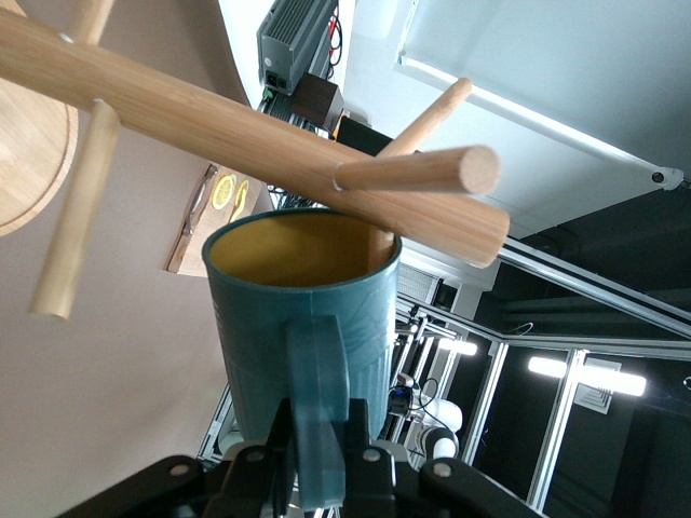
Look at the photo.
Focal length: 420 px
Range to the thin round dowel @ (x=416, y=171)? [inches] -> 4.7 in
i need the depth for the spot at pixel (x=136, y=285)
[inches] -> 21.8 in
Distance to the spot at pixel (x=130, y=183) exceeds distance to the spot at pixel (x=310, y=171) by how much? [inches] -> 11.2 in
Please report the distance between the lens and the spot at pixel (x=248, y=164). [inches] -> 6.3 in
